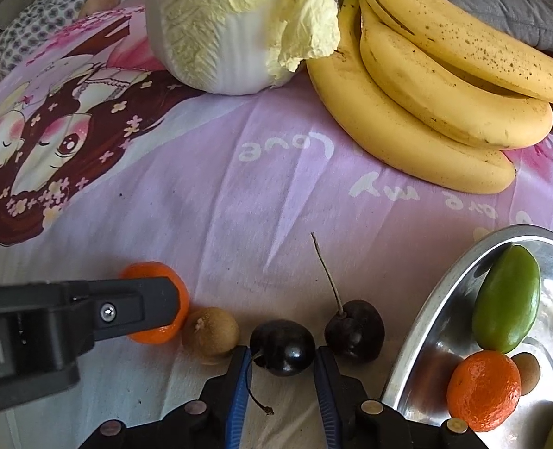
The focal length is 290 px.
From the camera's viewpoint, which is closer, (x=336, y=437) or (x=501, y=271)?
(x=336, y=437)

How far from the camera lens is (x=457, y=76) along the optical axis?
128mm

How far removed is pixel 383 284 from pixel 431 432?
82 millimetres

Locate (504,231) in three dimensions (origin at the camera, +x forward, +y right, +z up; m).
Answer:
(0.114, 0.119, 0.003)

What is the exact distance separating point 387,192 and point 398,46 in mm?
87

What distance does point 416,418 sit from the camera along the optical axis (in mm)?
103

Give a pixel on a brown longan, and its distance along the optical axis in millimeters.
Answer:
[211, 335], 108 millimeters

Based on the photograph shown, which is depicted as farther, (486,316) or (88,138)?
(88,138)

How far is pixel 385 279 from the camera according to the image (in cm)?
13.5

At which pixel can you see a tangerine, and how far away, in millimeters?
(484,390), 83 millimeters

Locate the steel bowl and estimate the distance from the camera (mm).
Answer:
(423, 323), 96 mm

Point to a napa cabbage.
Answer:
(242,18)

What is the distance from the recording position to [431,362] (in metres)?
0.114

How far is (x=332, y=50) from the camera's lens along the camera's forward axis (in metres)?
0.109

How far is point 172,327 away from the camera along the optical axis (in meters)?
0.107

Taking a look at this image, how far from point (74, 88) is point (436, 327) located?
0.340 meters

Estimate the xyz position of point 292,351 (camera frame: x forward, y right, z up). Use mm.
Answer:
(104, 7, -50)

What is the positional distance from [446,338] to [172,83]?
25.7cm

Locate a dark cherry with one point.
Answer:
(283,347)

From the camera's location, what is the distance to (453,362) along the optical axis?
0.116 meters

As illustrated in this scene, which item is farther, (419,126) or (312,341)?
(419,126)

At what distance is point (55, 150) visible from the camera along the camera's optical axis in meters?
0.176
